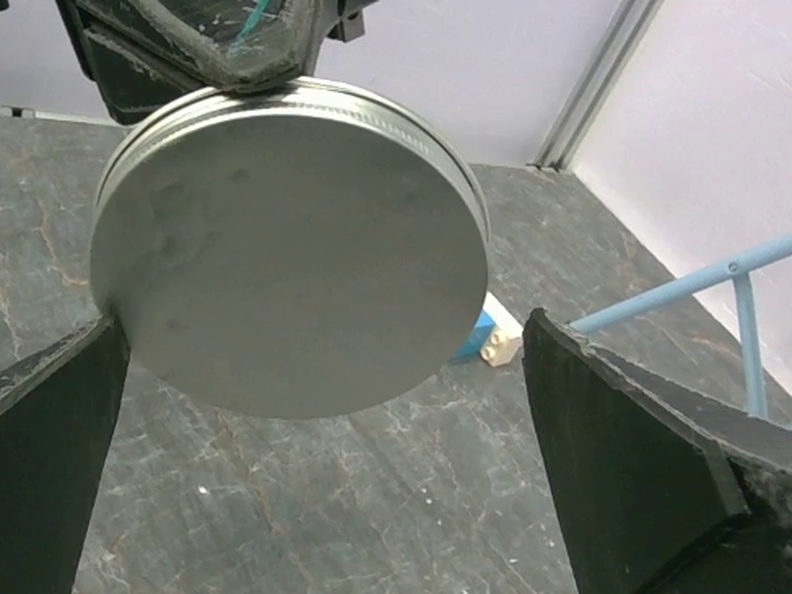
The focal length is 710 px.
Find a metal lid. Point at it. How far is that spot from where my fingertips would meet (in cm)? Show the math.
Where the fingertips would meet: pixel (322, 330), depth: about 15.0 cm
Metal lid: pixel (288, 253), depth: about 13.0 cm
Forward = object depth - fingertip depth = 13.0 - 15.0 = -2.0 cm
Right of the fingertips: about -0.6 cm
Down from the fingertips: about -1.6 cm
Distance = sqrt(forward^2 + right^2 + down^2) = sqrt((-2.0)^2 + (-0.6)^2 + (-1.6)^2) = 2.6 cm
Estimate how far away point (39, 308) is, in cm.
43.3
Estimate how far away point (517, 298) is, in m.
0.609
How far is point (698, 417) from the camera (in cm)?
9.0
